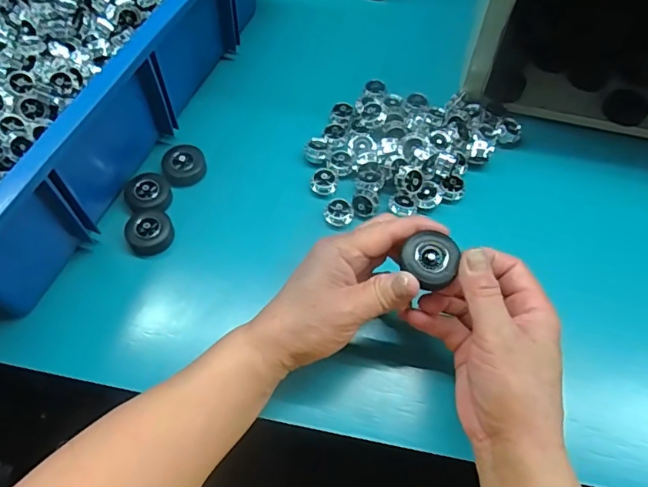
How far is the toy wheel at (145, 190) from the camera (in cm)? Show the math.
Endpoints: (123, 192), (172, 192)
Real size ≈ 4.2 cm
Apparent size = 172 - 123 = 49 px
Focal length ≈ 500 px
Depth = focal length · real size / apparent size = 500 · 4.2 / 49 = 42.9 cm
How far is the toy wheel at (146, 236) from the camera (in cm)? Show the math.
Endpoints: (124, 233), (174, 233)
Real size ≈ 4.2 cm
Apparent size = 174 - 124 = 50 px
Depth = focal length · real size / apparent size = 500 · 4.2 / 50 = 42.0 cm
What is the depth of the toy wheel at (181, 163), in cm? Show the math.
Endpoints: (161, 166), (206, 166)
Real size ≈ 4.2 cm
Apparent size = 206 - 161 = 45 px
Depth = focal length · real size / apparent size = 500 · 4.2 / 45 = 46.7 cm
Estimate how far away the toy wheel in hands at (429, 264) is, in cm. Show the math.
Endpoints: (398, 260), (459, 260)
Real size ≈ 4.0 cm
Apparent size = 459 - 398 = 61 px
Depth = focal length · real size / apparent size = 500 · 4.0 / 61 = 32.8 cm
